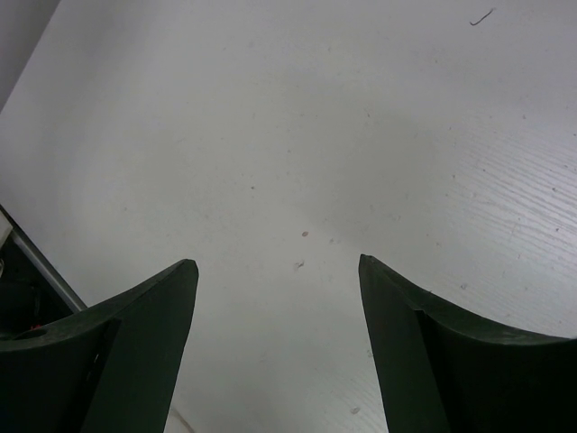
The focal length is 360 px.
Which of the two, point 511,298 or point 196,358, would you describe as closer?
point 511,298

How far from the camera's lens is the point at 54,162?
46.1 cm

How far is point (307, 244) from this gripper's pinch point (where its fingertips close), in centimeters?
15.6

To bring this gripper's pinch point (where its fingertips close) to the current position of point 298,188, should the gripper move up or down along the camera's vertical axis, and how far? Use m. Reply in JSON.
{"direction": "up", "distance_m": 0.046}

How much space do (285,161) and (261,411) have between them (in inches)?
8.53

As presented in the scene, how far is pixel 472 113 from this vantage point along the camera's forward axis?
0.27m

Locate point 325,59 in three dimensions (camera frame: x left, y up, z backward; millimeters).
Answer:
(-32, 147, -327)

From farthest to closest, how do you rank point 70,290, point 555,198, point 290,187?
point 70,290, point 290,187, point 555,198

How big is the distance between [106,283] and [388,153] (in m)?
0.32

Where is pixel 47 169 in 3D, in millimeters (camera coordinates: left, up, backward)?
(320, 66, -464)

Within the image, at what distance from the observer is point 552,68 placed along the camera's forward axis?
0.25 metres

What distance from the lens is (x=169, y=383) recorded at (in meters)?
0.11

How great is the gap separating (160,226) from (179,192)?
0.04 metres

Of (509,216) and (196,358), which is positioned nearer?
(509,216)

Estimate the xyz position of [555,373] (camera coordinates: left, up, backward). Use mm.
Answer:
(-33, -19, -44)

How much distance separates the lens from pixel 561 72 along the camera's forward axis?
250 mm

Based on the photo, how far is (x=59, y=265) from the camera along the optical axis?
424mm

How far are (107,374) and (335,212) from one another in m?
0.24

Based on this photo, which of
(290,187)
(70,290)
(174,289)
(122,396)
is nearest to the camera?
(122,396)

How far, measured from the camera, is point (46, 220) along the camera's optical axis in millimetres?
447

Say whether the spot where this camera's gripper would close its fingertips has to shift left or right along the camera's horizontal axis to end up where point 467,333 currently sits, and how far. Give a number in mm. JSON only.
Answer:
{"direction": "right", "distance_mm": 40}

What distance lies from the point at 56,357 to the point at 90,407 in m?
0.02

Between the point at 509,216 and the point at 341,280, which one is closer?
the point at 509,216

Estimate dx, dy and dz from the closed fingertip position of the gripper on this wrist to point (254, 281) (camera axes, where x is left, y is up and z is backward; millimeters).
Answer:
(26, -37, -168)

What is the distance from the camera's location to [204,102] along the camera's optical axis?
37.6 centimetres

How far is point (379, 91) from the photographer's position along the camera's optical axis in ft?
0.99

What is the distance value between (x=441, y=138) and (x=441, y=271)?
0.10 m
